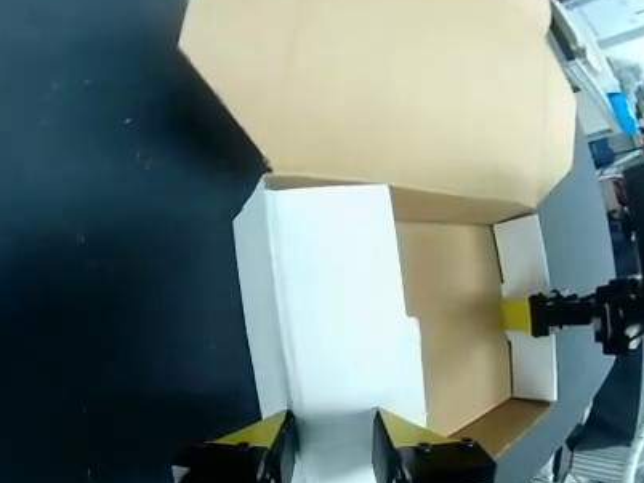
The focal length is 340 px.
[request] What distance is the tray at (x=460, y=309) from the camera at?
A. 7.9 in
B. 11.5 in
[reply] A.
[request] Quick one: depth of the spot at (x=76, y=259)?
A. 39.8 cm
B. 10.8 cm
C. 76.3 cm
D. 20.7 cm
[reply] B.
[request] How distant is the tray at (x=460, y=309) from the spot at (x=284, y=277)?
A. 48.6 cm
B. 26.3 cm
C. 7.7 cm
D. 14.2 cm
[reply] D.
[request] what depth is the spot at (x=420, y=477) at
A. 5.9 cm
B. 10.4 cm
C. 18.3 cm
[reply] A.
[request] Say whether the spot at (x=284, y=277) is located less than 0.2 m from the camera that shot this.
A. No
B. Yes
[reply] B.
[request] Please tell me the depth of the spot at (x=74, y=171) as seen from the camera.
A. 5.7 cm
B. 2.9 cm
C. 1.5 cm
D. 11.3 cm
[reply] D.
